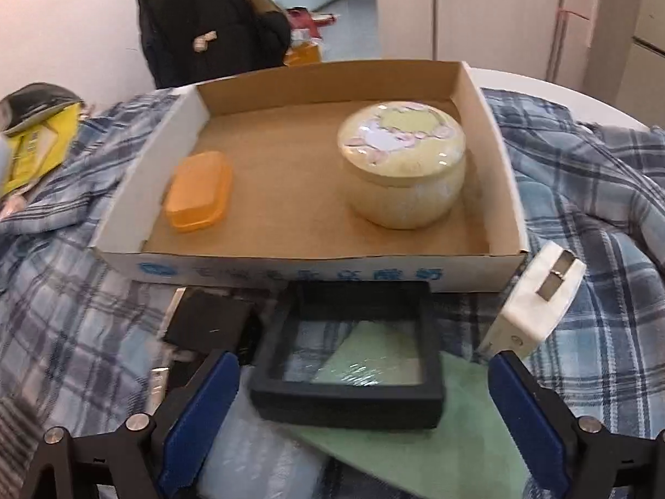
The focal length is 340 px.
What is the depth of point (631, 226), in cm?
16.6
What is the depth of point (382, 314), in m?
0.157
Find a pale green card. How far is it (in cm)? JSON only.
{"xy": [466, 465], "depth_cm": 10.0}
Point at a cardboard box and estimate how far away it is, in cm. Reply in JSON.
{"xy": [287, 224], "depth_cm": 20.2}
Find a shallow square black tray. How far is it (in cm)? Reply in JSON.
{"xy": [415, 406], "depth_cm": 10.1}
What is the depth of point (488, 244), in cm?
18.1
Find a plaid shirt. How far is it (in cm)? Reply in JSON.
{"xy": [618, 364], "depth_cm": 13.3}
